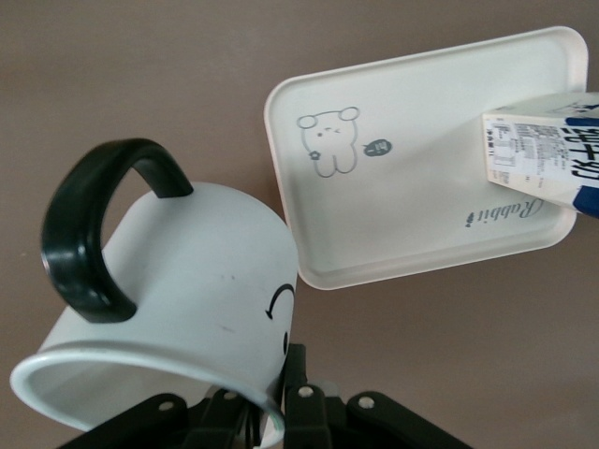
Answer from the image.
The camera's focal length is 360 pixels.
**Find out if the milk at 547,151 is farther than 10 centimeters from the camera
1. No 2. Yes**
2

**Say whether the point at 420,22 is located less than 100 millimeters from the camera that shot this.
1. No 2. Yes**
1

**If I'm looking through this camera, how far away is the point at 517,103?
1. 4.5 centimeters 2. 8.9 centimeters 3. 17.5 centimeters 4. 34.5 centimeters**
4

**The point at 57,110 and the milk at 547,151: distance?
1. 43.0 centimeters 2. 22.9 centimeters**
1

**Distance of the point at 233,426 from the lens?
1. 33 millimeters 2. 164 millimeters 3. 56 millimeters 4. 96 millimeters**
4

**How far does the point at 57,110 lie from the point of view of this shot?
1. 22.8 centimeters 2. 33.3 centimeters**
2

